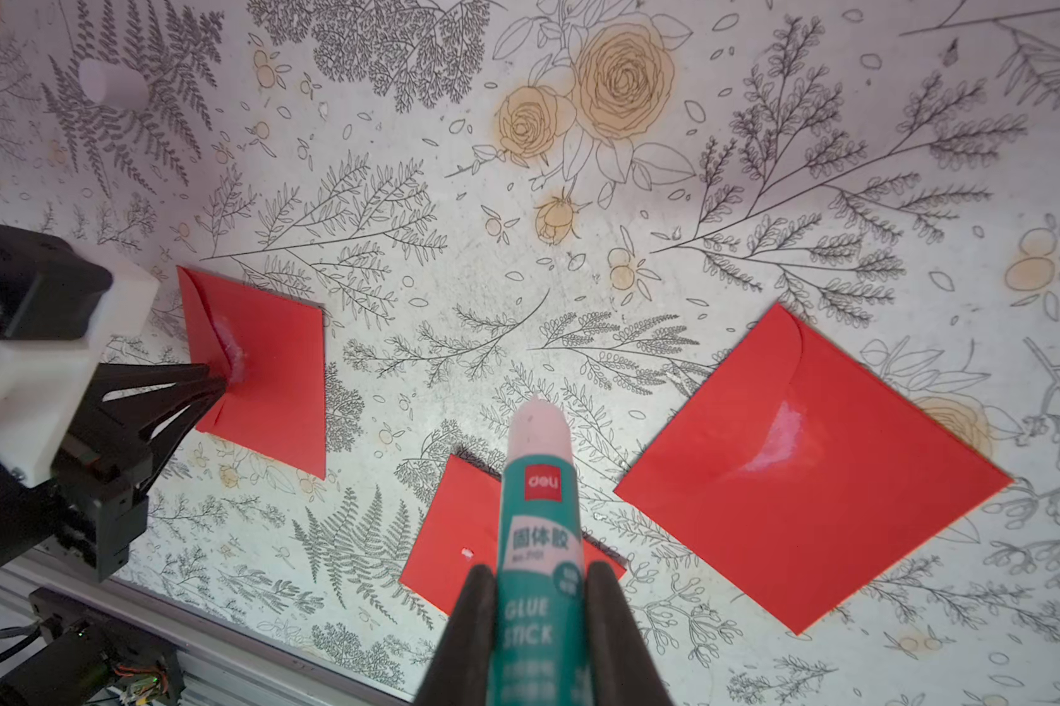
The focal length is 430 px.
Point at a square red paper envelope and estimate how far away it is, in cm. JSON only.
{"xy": [799, 473], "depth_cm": 18.9}
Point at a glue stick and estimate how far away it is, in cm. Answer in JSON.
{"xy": [538, 692], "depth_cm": 6.8}
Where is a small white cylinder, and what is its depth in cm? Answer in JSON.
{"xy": [112, 84], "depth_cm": 22.8}
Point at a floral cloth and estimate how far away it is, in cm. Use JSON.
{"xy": [546, 173], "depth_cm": 18.9}
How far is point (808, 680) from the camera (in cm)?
21.6
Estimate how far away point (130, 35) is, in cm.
23.7
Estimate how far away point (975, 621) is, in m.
0.18
